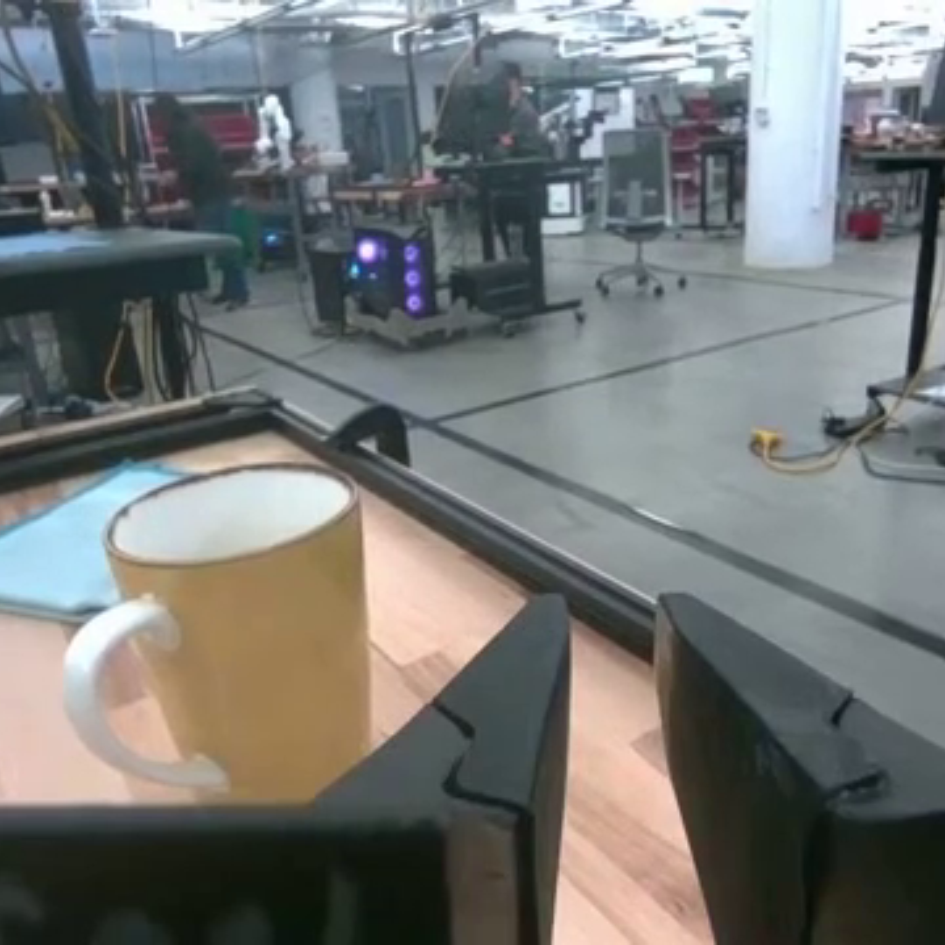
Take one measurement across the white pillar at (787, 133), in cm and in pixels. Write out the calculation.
True size ≈ 51.4 cm
Opposite edges: (748, 132), (837, 135)
Apparent size = √((837 - 748)² + (135 - 132)²) = 89 px
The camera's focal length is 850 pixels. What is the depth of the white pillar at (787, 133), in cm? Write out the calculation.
Depth = focal length · true size / apparent size = 850 · 51.4 / 89 = 490.9 cm
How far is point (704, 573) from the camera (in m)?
2.22
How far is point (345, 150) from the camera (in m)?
5.17
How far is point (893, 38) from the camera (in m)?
5.04
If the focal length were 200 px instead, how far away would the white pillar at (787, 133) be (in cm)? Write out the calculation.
Depth = focal length · true size / apparent size = 200 · 51.4 / 89 = 115.5 cm
